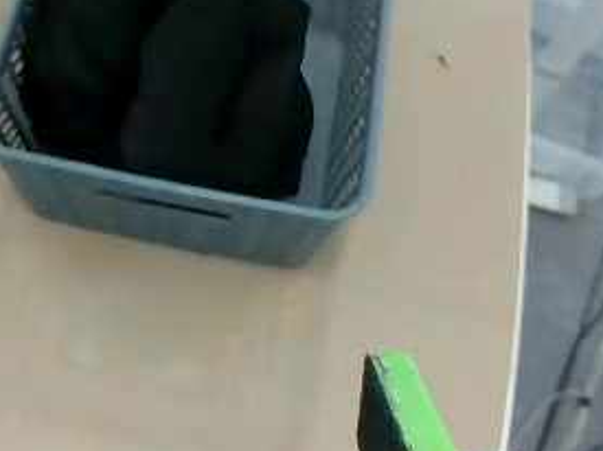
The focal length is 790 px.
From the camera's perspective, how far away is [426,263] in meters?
0.552

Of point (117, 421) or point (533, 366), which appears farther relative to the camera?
point (533, 366)

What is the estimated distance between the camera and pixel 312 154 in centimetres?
56.5

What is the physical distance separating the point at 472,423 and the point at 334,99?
25.0 cm

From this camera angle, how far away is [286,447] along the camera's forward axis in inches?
19.54

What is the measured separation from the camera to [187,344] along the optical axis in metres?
0.508

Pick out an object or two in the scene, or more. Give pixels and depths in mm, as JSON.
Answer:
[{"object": "crumpled black garment", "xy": [174, 55], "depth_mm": 409}]

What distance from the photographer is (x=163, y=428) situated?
489 mm

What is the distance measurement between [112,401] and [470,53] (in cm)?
37.5

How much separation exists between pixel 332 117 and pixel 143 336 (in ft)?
0.679

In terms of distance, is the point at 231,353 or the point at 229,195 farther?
the point at 231,353

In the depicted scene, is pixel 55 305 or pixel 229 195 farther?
pixel 55 305

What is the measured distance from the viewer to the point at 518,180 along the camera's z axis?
58.3 cm

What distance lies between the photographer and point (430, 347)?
53.3cm

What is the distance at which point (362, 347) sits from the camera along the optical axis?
526mm

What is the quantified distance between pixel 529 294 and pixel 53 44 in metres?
1.276

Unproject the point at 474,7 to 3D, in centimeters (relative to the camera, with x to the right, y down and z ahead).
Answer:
(14.6, -17.5, 63.1)

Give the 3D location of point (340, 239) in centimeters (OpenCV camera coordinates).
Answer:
(2.7, 1.0, 54.7)
